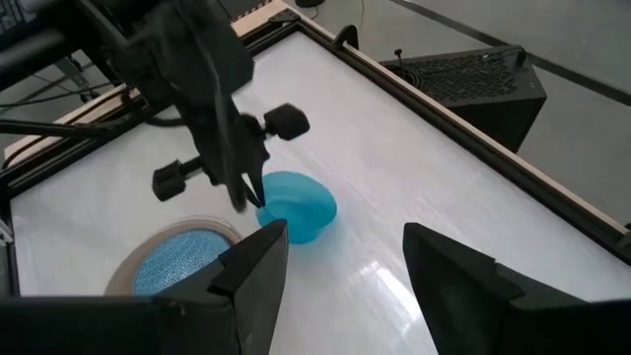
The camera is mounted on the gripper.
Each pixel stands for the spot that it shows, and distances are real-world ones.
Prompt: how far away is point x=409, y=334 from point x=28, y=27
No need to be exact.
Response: 114 cm

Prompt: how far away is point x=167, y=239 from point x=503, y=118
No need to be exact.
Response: 92 cm

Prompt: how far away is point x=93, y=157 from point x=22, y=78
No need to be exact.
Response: 40 cm

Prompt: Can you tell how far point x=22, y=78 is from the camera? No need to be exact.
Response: 83 cm

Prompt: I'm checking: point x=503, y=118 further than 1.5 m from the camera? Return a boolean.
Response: false

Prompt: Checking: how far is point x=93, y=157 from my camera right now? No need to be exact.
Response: 68 cm

